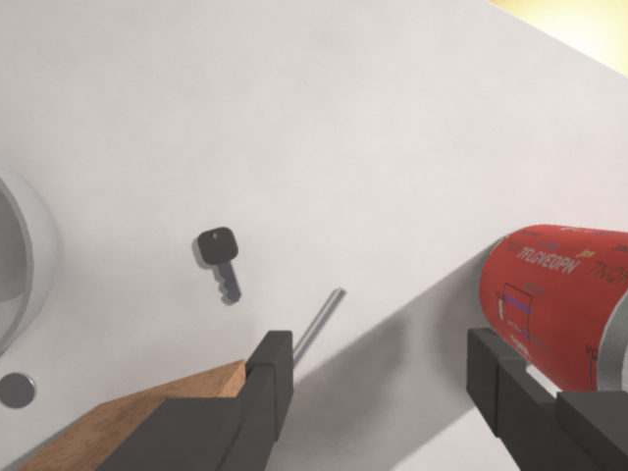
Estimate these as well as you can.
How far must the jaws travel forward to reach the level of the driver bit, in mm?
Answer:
69 millimetres
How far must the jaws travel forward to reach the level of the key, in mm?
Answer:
70 millimetres
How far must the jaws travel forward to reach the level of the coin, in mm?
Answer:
72 millimetres
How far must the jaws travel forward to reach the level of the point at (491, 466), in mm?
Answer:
77 millimetres
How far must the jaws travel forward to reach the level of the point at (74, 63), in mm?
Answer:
72 millimetres
